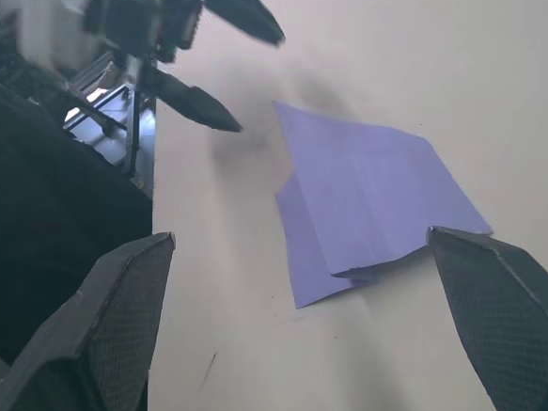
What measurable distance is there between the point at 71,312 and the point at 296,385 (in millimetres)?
132

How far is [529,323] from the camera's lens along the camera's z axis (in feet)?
0.208

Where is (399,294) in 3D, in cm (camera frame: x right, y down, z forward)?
(5.7, 4.0, 16.7)

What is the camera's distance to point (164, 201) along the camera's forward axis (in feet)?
0.959

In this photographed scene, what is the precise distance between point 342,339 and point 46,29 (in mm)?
206

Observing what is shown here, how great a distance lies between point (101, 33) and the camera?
8.06 inches

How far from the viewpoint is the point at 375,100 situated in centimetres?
24.0

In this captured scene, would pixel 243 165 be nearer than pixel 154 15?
No

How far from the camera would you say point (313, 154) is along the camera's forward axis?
240mm

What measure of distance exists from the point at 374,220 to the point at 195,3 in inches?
6.38

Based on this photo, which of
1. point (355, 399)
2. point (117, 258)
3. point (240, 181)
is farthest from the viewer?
point (240, 181)

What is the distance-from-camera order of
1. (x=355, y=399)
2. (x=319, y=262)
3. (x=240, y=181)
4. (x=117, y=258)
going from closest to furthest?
(x=117, y=258) < (x=355, y=399) < (x=319, y=262) < (x=240, y=181)

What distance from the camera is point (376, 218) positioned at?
7.53 inches

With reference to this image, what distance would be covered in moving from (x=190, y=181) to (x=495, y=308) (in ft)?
0.808

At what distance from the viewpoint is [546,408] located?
0.061m

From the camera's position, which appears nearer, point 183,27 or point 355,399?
point 355,399

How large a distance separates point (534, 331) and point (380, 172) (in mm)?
150

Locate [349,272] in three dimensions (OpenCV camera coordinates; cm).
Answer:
(3.7, 3.3, 18.3)

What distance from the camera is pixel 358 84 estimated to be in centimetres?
25.6

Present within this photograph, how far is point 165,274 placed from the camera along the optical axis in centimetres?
9.8

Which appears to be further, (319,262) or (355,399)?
(319,262)

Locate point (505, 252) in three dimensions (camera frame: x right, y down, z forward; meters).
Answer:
(0.046, 0.009, 0.073)

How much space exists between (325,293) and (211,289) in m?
0.075
